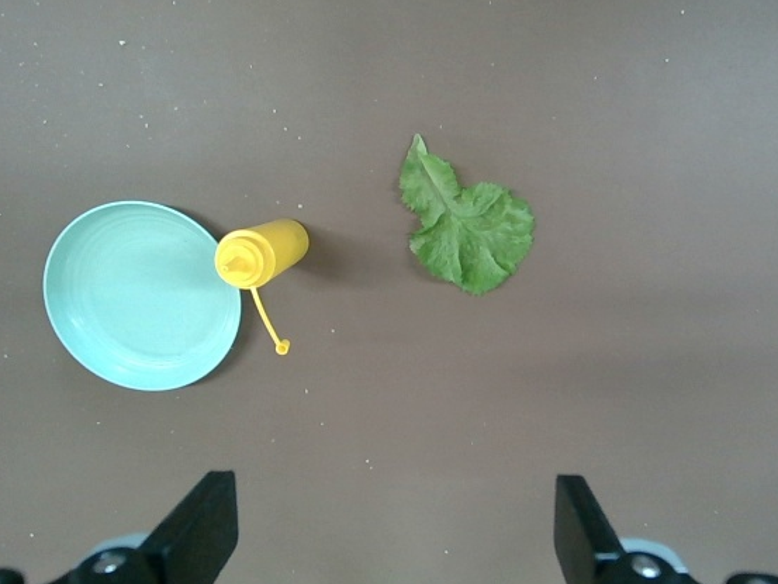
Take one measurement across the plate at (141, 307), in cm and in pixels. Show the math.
Real size: about 19.7 cm
Edge pixels: (100, 207), (180, 386)
Apparent size = sqrt((180 - 100)^2 + (386 - 207)^2) = 196 px
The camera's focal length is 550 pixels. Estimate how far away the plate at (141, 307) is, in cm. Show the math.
Distance from the camera = focal length * real size / apparent size = 550 * 19.7 / 196 = 55.3 cm
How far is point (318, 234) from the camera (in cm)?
56.6
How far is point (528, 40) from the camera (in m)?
0.530
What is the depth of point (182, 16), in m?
0.518
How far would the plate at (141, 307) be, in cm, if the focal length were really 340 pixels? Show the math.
Distance from the camera = focal length * real size / apparent size = 340 * 19.7 / 196 = 34.2 cm
